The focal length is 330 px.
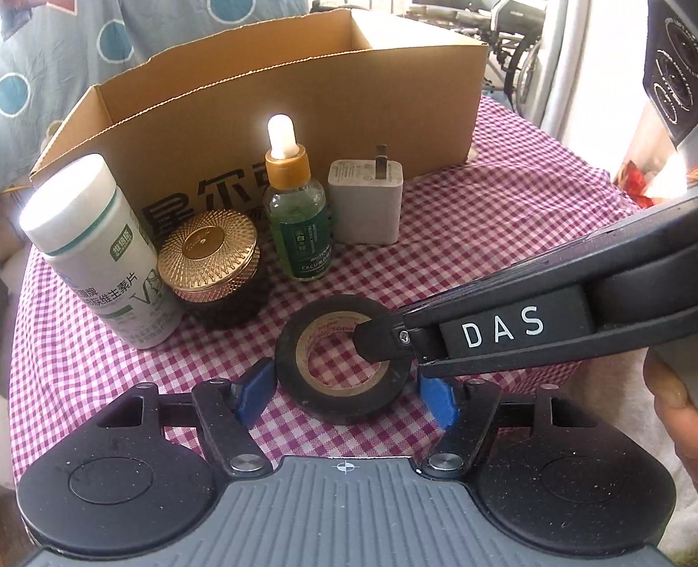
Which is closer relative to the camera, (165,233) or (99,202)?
(99,202)

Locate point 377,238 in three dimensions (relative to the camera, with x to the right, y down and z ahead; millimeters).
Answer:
(17, -28, 203)

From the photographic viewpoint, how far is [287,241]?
166mm

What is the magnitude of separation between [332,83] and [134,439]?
0.179m

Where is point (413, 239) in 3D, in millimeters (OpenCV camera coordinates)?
(41, -28, 211)

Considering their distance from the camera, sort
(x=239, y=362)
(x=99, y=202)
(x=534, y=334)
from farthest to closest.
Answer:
1. (x=239, y=362)
2. (x=99, y=202)
3. (x=534, y=334)

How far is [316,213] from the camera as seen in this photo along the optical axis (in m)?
0.160

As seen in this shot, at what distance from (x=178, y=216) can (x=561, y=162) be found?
338 mm

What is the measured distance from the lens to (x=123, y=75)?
0.740 ft

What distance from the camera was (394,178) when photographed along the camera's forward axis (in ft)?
0.583

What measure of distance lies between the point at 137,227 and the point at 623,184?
125.2 centimetres

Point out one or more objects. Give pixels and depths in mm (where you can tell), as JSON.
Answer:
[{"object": "white bottle", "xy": [100, 246], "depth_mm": 115}, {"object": "checked table", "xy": [502, 225], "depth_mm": 217}, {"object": "open cardboard box", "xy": [279, 108]}, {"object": "tape roll", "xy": [341, 362], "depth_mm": 160}]

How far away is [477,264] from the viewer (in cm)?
19.6

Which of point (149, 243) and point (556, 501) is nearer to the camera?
point (556, 501)

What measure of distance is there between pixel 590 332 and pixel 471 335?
0.037 metres

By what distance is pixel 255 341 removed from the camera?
0.557 feet

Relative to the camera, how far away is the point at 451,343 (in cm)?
9.9

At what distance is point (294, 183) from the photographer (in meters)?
0.146
